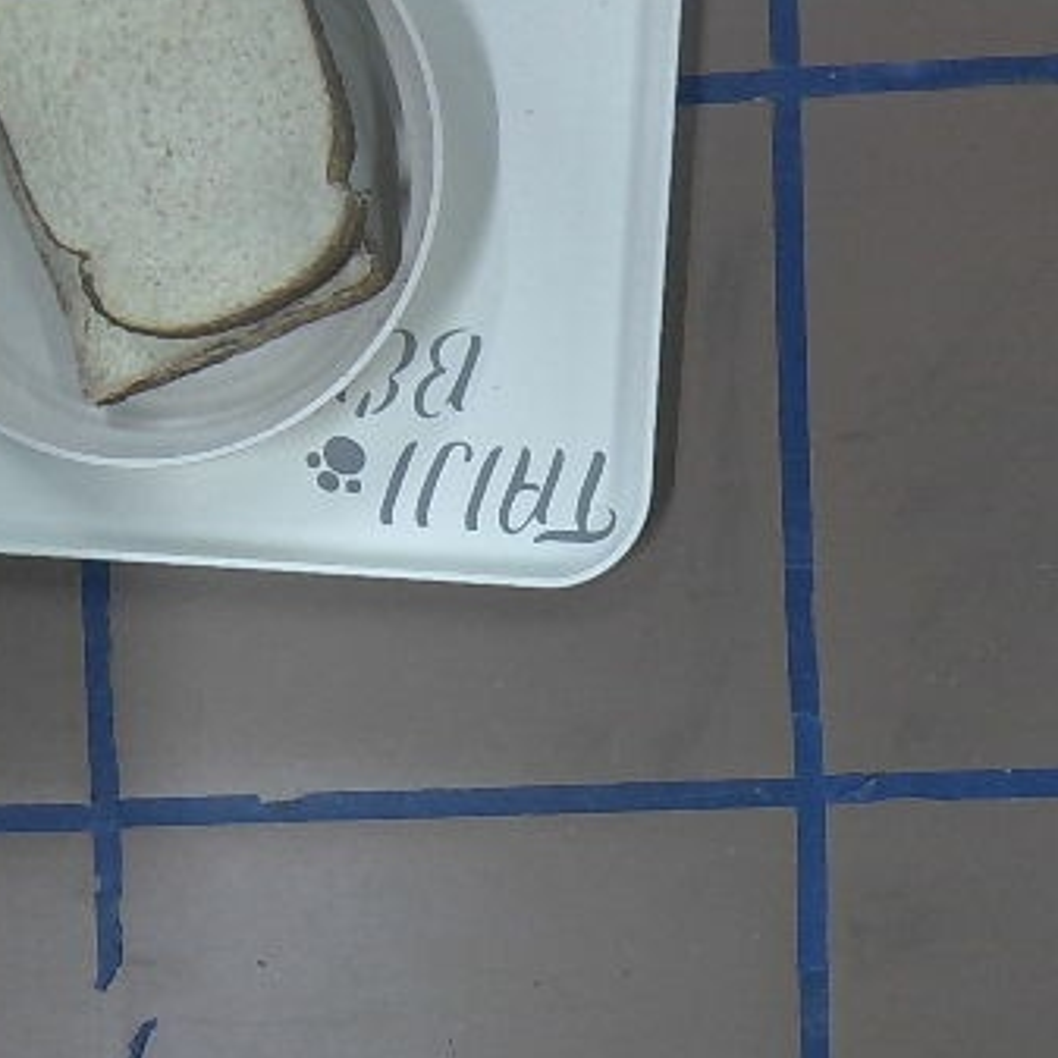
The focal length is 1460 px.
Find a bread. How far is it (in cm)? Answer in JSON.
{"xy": [145, 42], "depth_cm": 45.0}
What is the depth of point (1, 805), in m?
0.509
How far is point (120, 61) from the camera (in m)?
0.450
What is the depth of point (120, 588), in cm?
50.6
